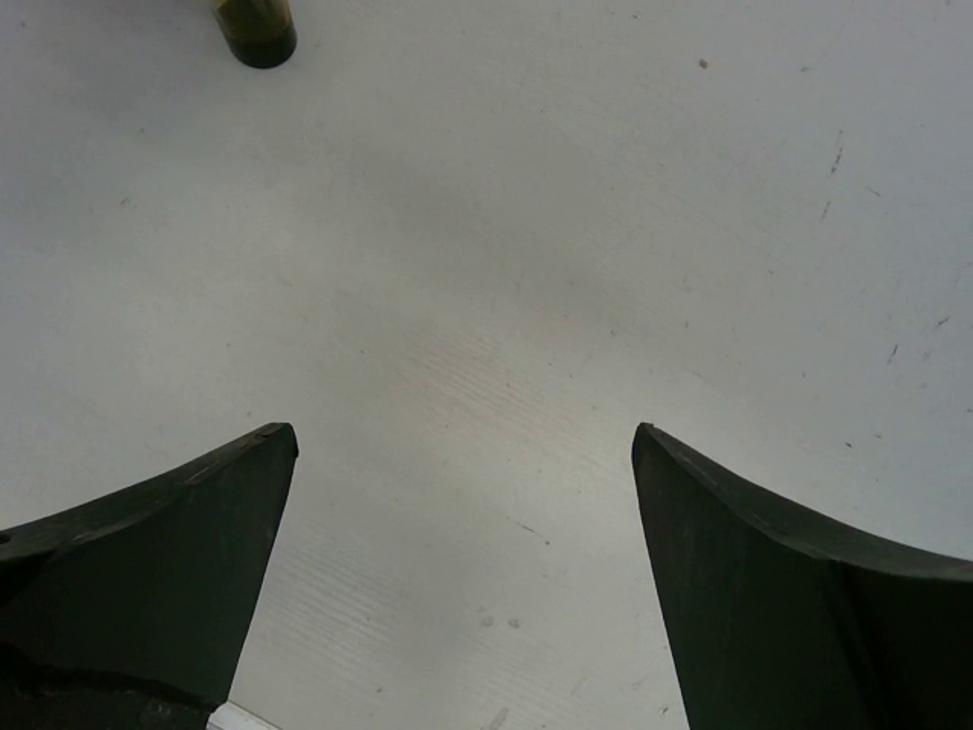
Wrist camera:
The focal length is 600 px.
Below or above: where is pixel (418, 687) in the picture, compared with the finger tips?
below
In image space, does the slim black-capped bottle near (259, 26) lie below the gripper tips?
no
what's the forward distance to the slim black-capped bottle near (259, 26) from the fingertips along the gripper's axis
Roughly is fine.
28 cm
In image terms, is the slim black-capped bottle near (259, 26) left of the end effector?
yes
